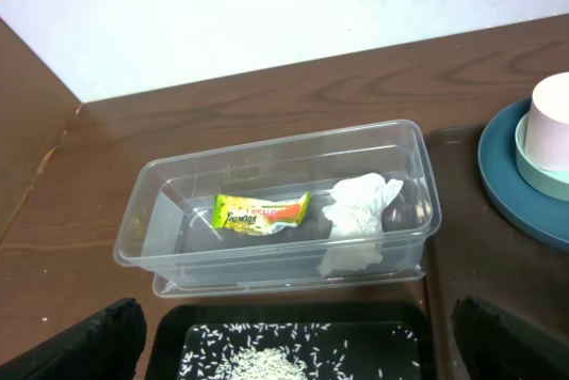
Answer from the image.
Input: What's the approach distance from the fingertips to the rice-strewn black tray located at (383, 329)?
Output: Around 176 mm to go.
Input: what depth is the white tissue at
Output: It's 395 mm away.
Input: In the gripper's frame, what is the left/right and up/down move toward the rice-strewn black tray?
Output: Correction is 86 mm to the right and 198 mm down.
Input: Which side of the fingers is the yellow-green-orange snack wrapper on, and how far over?
Output: I'd say 50 mm to the left.
